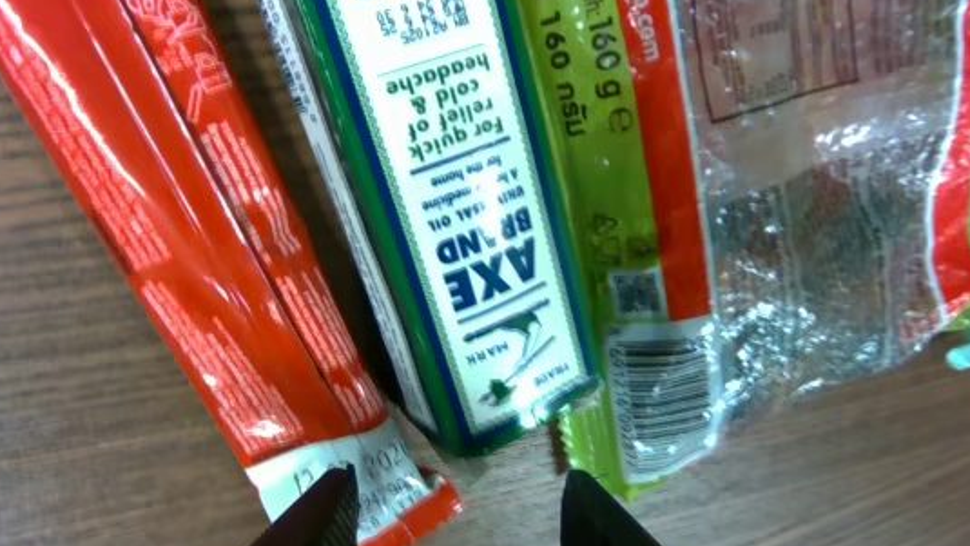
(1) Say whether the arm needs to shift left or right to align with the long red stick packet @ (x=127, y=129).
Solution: Should be left.
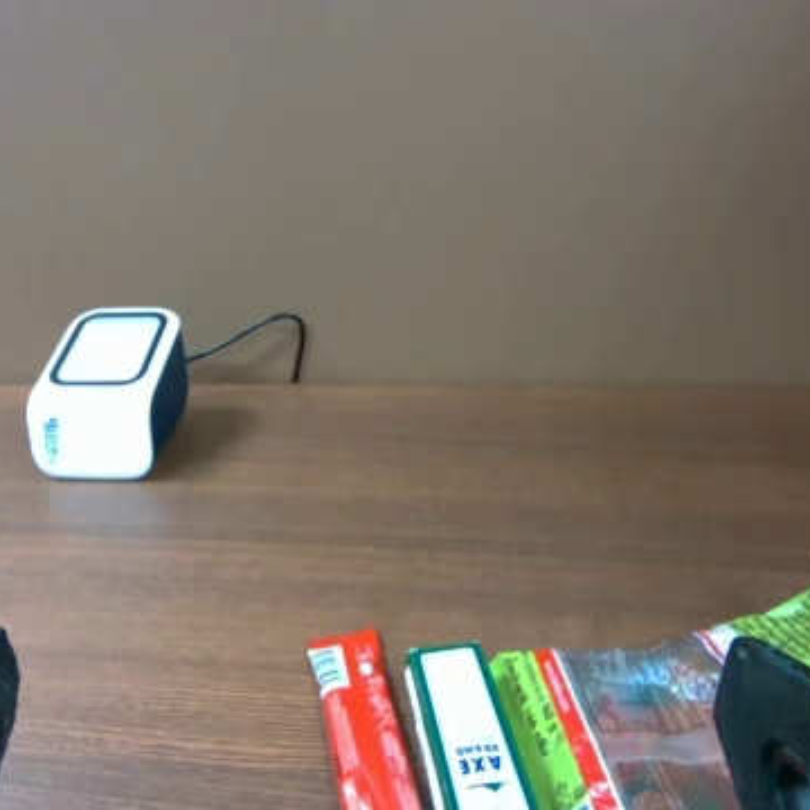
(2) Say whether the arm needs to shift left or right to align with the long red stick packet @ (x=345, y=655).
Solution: Should be left.
